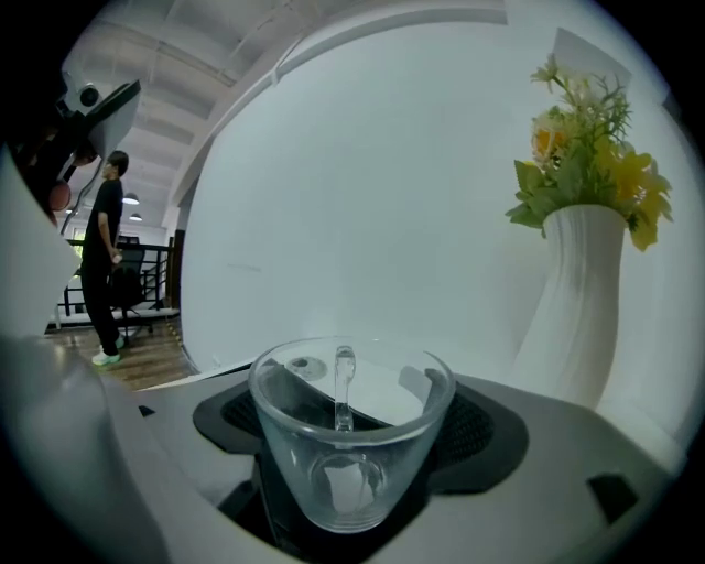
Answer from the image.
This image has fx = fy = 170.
### How much depth separates the spot at (487,311) from the spot at (266,156)?
27.9 cm

### How far is the spot at (327,273) to the spot at (266,156)?
55.3 cm

### Work out how far the spot at (327,273) is from the camera's viewpoint.
35.0 cm

### What is the depth value of the spot at (427,228)?
25.9 cm

### Let me know the depth of the spot at (369,152).
30.7 cm

### Is the spot at (348,179) farther from the camera than the spot at (397,338)? Answer yes or no.
Yes

